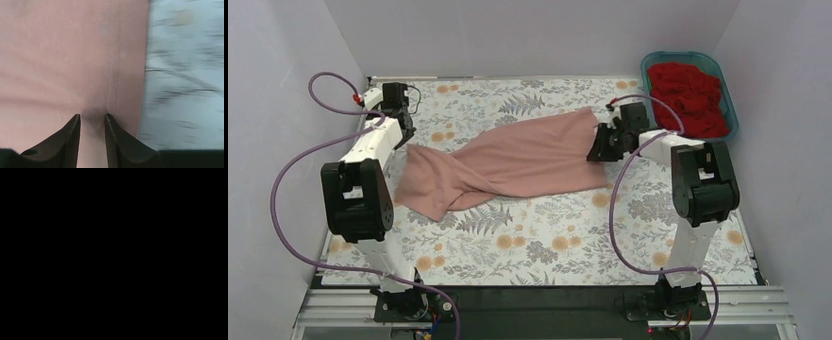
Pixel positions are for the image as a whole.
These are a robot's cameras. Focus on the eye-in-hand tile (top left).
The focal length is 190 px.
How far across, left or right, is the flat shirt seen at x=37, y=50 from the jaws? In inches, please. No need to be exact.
left by 2 inches
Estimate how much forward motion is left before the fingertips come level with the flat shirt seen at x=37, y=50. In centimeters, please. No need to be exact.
approx. 6 centimeters
